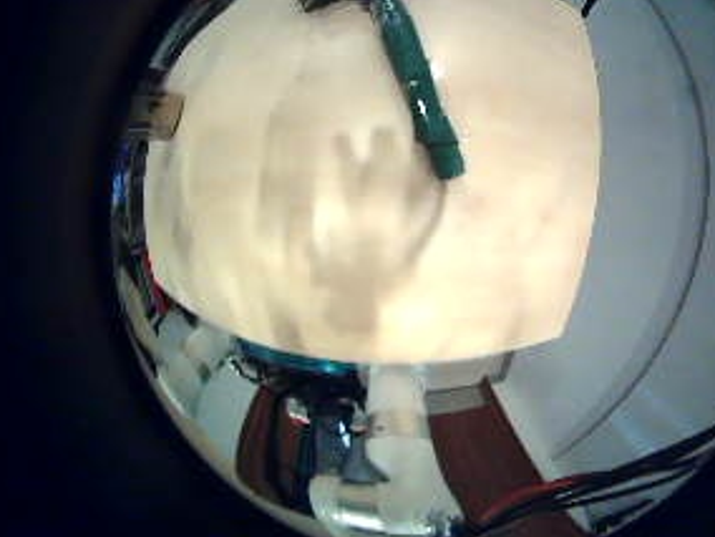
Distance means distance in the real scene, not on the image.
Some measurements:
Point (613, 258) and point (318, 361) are 100.9 centimetres apart.
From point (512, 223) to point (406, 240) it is 14.9 centimetres.
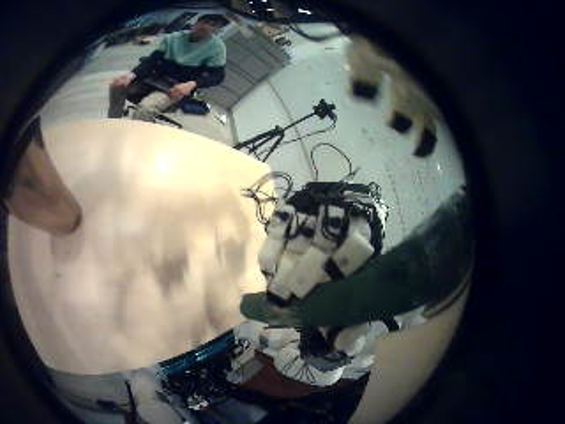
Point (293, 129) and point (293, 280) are 156.5 centimetres apart.
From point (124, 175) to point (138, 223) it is 14.1 centimetres.
